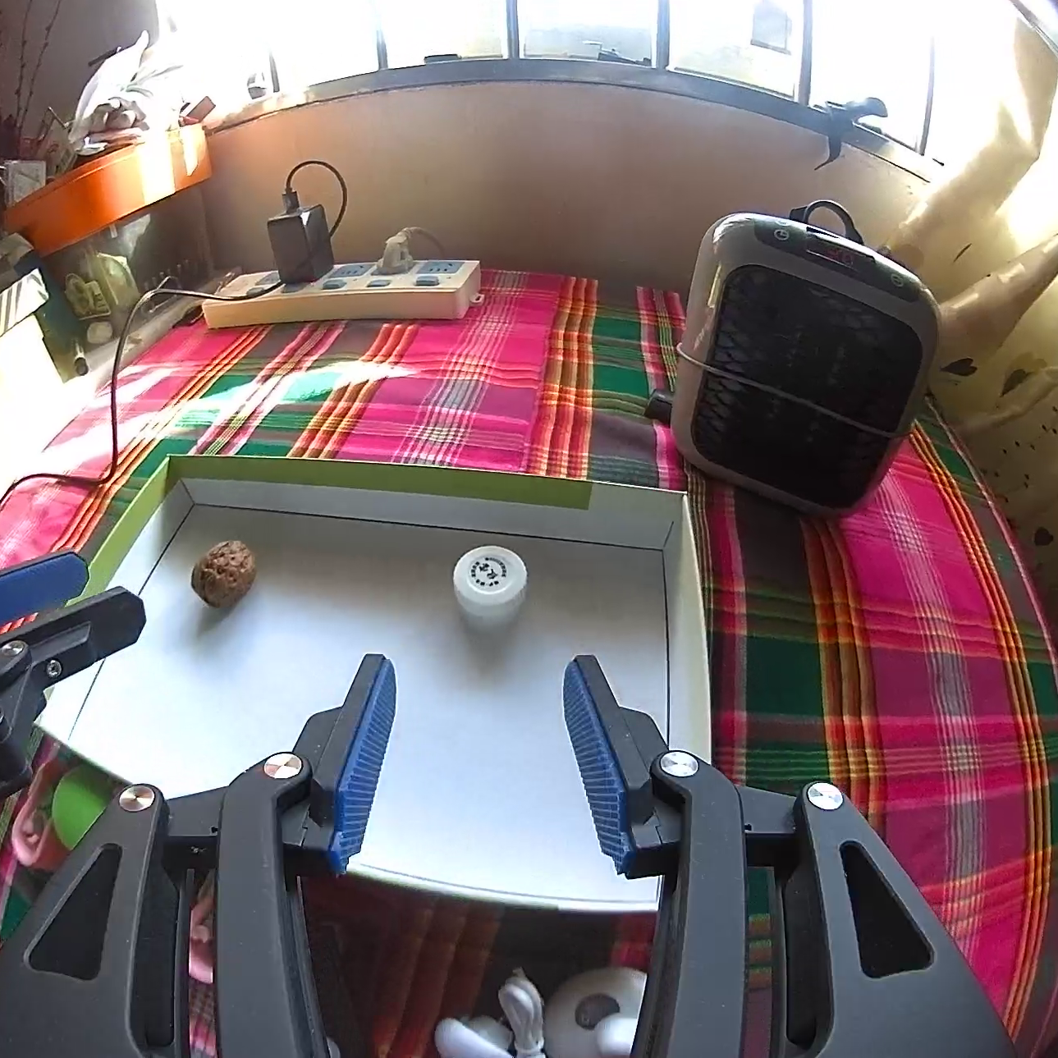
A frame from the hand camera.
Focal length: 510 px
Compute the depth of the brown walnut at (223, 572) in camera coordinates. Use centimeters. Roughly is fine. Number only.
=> 19
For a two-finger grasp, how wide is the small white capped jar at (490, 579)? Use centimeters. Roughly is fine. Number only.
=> 3
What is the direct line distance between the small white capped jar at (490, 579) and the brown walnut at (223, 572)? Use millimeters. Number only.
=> 106
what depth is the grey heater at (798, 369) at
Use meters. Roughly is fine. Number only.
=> 0.17
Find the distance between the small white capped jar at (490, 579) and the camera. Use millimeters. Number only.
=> 180
